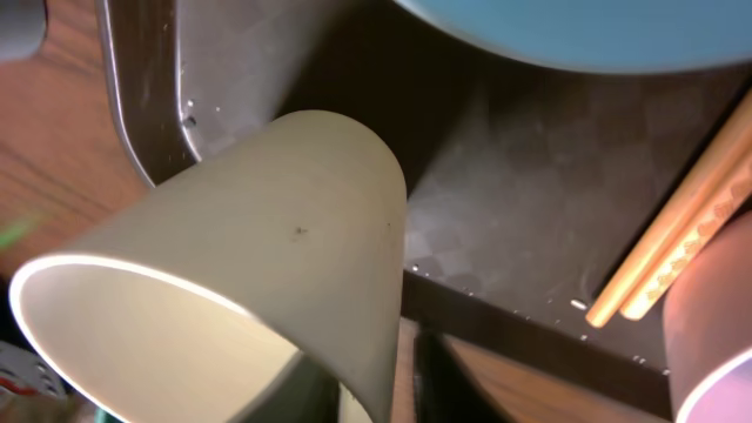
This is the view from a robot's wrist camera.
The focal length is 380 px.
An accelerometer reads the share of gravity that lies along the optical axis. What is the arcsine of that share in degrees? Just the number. 52
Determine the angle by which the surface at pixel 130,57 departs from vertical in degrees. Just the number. 7
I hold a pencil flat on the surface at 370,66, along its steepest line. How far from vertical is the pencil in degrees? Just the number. 87
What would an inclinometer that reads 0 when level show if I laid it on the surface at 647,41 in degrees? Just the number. 8
